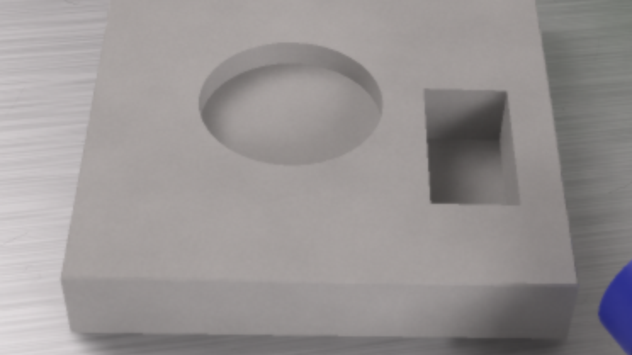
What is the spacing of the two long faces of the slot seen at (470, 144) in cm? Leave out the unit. 2.2
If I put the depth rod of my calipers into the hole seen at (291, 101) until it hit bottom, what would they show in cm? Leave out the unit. 0.7
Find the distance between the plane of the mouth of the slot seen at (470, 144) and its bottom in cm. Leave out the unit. 1.8
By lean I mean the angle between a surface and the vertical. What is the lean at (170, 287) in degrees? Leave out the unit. 2
